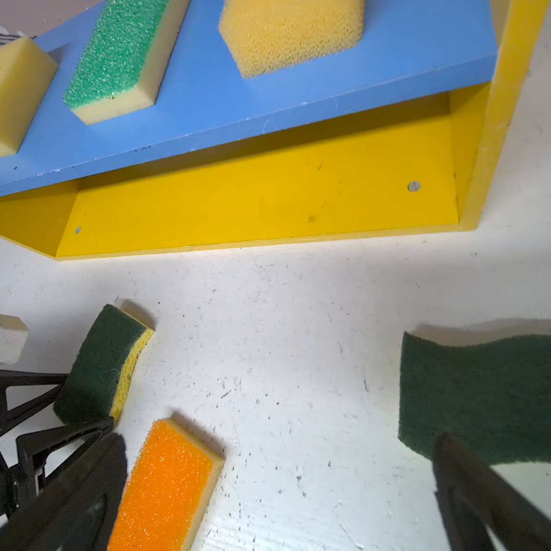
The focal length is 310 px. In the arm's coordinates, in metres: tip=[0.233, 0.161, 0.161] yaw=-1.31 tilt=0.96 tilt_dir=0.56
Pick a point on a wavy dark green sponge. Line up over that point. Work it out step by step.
Wavy dark green sponge: at (102, 363)
Where the gripper would land: (358, 431)
Gap right in the image ~ -0.246 m
Gap up in the image ~ 0.057 m
Image right, in the arm's axes = (cos(yaw), sin(yaw)) = (cos(-1.31), sin(-1.31)) = (0.258, -0.966)
Image up, in the arm's axes = (-sin(yaw), cos(yaw)) = (0.966, 0.258)
Move = gap right * image right + gap up * image up = -0.246 * (0.258, -0.966) + 0.057 * (0.966, 0.258) = (-0.008, 0.252) m
Goal = tip + move = (0.233, 0.161) + (-0.008, 0.252) = (0.225, 0.413) m
Length of the move = sqrt((-0.008)**2 + 0.252**2) = 0.252 m
Lined up already (within 0.02 m)? 0.252 >= 0.02, so no
